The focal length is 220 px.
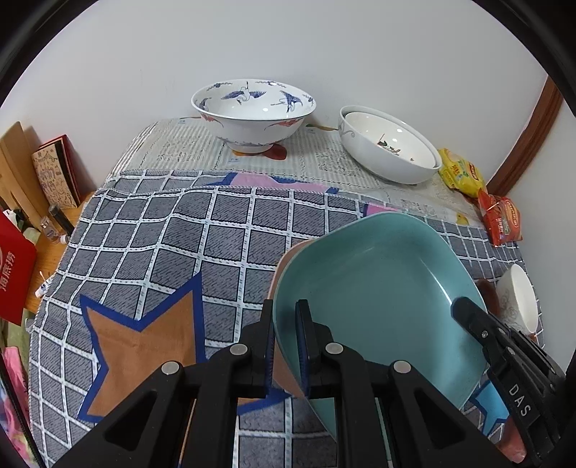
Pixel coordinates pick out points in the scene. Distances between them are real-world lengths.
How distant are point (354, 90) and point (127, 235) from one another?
0.442 m

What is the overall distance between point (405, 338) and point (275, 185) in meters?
0.211

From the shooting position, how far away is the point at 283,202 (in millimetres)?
239

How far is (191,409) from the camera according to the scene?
2.40 inches

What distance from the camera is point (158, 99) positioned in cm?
31.0

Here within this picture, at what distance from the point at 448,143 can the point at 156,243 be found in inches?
25.09

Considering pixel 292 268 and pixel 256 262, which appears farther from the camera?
pixel 256 262

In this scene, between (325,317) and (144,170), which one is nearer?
(325,317)

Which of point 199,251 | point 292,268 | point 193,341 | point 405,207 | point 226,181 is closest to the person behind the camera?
point 292,268

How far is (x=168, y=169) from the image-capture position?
0.865 feet

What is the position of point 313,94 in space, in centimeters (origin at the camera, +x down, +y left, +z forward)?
(-29.6, -5.5, 34.0)

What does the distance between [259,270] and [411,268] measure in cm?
13.5

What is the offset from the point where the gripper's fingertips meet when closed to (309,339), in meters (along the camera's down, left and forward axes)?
(0.001, -0.010, -0.047)

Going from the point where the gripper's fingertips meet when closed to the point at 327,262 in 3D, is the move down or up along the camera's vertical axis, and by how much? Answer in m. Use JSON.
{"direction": "up", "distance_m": 0.027}

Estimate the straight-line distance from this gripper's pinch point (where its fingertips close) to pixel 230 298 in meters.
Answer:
0.074

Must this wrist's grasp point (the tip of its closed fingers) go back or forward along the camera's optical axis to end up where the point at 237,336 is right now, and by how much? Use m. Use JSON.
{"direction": "forward", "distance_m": 0.040}

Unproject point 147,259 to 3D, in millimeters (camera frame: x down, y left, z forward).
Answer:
(8, 126, 174)

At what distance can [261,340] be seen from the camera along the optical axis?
0.085 metres

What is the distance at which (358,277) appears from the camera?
5.76 inches

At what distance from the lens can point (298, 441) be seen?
0.127 metres

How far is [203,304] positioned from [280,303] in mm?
91

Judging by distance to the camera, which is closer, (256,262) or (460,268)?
(460,268)

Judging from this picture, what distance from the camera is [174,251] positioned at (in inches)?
7.35

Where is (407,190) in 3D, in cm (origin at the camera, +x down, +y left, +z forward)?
(-9.9, -20.4, 31.8)

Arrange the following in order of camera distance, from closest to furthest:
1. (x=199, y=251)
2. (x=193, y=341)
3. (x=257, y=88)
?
(x=193, y=341)
(x=199, y=251)
(x=257, y=88)

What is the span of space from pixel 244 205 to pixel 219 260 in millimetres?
66

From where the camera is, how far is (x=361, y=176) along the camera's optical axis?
0.318 meters
